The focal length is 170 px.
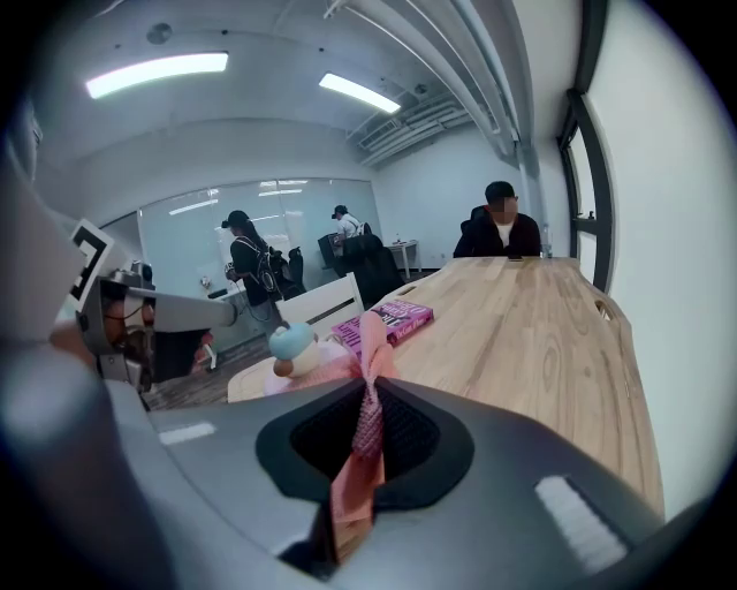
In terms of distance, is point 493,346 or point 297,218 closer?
point 493,346

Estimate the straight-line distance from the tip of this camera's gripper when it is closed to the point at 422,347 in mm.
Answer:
280

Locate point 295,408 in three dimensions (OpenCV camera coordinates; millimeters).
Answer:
(-33, 52, 64)

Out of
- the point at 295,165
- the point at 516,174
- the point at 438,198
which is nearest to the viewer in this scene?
the point at 516,174

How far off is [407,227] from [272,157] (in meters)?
2.955

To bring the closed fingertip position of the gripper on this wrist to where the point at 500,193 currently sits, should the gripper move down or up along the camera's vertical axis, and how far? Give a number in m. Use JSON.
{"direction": "up", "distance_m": 0.598}

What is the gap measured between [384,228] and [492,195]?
11.334ft

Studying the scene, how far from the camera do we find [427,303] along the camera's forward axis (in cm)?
55.6

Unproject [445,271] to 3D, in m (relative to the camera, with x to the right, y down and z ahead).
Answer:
(0.403, -0.107, 0.894)

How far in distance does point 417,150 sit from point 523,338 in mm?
3875

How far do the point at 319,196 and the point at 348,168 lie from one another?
103.1 centimetres

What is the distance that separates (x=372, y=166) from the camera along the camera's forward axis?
143.14 inches

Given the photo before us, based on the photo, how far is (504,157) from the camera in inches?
73.31

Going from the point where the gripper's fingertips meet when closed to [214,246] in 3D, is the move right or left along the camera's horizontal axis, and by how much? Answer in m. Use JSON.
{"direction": "left", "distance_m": 2.212}

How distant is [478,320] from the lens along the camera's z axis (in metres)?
0.389

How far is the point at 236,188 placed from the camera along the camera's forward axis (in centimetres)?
200.3

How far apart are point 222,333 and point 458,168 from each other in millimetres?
4654

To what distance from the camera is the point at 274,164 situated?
90.45 inches

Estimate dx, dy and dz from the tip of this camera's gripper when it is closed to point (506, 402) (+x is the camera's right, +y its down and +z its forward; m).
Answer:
(0.195, 0.102, 0.072)

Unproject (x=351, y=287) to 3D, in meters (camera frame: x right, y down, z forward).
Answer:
(-0.086, -0.017, 0.782)

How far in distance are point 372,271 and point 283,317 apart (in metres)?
0.826

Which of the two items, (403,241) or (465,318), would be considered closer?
(465,318)

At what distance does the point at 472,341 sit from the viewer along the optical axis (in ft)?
1.065

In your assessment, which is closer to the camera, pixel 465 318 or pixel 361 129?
pixel 465 318

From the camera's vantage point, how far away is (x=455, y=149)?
233.6 centimetres

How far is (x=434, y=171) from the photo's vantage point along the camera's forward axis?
9.090 feet

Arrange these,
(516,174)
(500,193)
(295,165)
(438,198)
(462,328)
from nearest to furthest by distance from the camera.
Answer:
(462,328) → (500,193) → (516,174) → (295,165) → (438,198)
